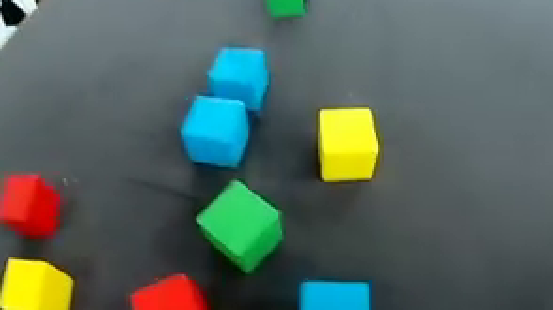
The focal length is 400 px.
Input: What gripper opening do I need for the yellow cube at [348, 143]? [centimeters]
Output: 3.2
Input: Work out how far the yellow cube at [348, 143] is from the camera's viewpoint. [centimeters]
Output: 21.4
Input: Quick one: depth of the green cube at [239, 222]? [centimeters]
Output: 19.1
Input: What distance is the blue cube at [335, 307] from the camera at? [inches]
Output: 6.8
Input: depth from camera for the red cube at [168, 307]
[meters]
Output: 0.168
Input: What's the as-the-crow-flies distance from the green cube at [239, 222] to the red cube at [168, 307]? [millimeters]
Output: 54
